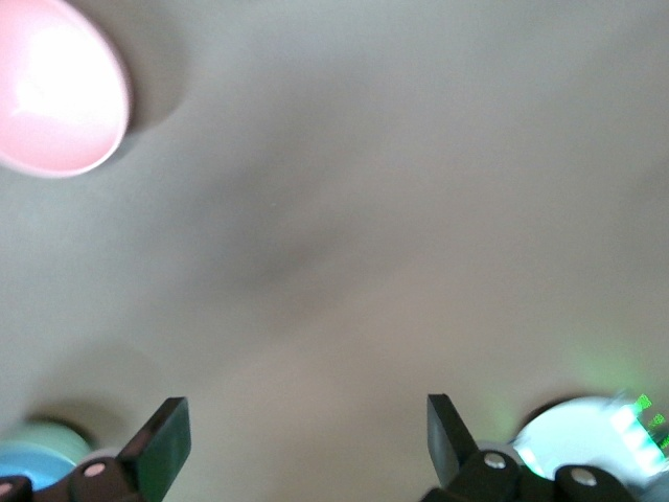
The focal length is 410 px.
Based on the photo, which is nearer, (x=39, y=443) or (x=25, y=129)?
(x=25, y=129)

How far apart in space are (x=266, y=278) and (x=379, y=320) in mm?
146

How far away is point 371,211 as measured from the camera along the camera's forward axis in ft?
1.36

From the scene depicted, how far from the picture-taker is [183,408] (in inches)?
5.68

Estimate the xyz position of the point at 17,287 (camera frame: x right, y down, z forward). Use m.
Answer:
(-0.357, 0.038, 0.447)

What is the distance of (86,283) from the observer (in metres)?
0.45

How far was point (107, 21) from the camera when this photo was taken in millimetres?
320

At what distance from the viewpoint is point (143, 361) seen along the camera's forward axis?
0.51 meters

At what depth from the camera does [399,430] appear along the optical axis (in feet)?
1.97

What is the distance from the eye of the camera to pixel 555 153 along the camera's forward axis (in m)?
0.39

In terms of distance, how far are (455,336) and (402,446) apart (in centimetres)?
22.9

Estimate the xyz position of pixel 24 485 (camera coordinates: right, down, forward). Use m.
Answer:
(-0.076, 0.057, 0.098)

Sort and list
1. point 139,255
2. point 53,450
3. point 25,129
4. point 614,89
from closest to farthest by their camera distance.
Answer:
point 25,129 < point 614,89 < point 139,255 < point 53,450

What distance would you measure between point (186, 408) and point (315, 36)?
0.30 meters

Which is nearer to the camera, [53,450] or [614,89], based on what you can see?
[614,89]

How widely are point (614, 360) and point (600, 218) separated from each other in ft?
0.77

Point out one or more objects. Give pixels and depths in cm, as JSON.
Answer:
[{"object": "pink bowl", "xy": [58, 88], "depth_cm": 33.6}]

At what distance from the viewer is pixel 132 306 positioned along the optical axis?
46.6 centimetres
